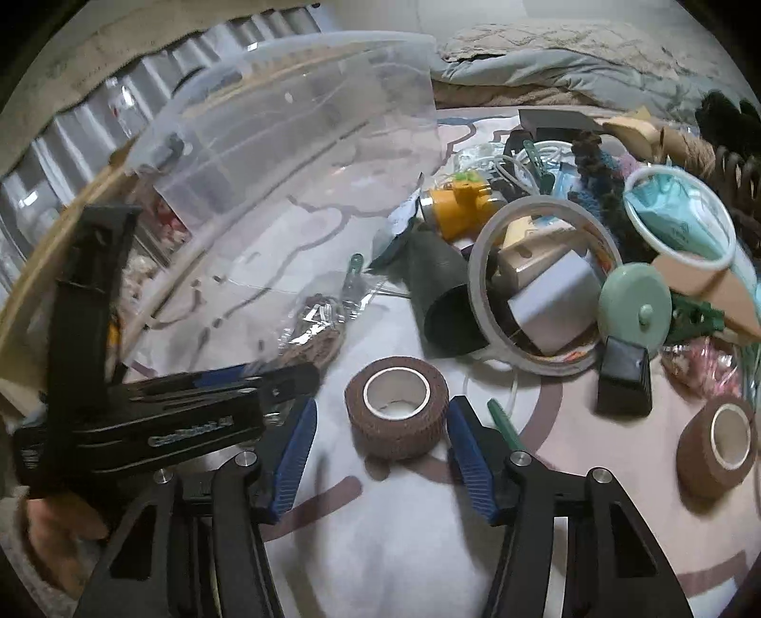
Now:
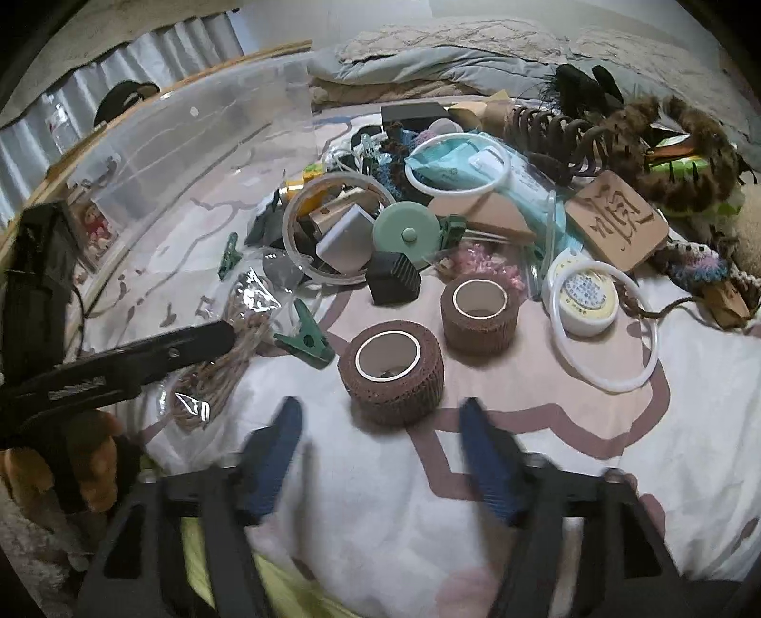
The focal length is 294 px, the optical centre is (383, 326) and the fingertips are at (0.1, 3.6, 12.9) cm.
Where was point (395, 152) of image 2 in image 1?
[605, 178]
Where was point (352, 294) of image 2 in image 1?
[563, 392]
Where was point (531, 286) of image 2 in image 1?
[748, 400]
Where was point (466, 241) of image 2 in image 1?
[705, 335]
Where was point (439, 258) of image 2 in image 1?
[672, 354]
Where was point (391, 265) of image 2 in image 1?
[635, 365]
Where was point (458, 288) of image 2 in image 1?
[714, 419]
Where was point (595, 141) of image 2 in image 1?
out of view
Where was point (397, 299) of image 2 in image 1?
[625, 410]
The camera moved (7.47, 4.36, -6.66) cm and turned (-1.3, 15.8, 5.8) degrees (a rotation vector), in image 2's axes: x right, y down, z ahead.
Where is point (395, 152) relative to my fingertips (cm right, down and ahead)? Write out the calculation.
In image 1: (605, 178)
Lens distortion: too large to triangulate
Depth by eye ~ 21.5 cm
Right of the camera ~ 1.0 cm
Down from the camera ~ -14.6 cm
From the fingertips = (right, down, depth) - fingertips = (1.0, -14.6, 21.5) - (0.1, 3.6, 12.9) = (0.9, -18.2, 8.6) cm
Would the fingertips close on that exact spot? no
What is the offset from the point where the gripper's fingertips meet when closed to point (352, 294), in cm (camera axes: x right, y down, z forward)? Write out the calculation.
In image 1: (563, 392)
Lens distortion: too large to triangulate
Depth by eye ~ 20.4 cm
Right of the camera = (x - centre x) * depth / focal length = (352 - 383) * 20.4 / 294 = -2.2 cm
Down from the camera = (y - centre y) * depth / focal length = (294 - 326) * 20.4 / 294 = -2.2 cm
From the fingertips = (right, down, depth) - fingertips = (-2.2, -2.2, 20.4) - (0.1, 3.6, 12.9) = (-2.3, -5.8, 7.5) cm
Would the fingertips close on that exact spot? no
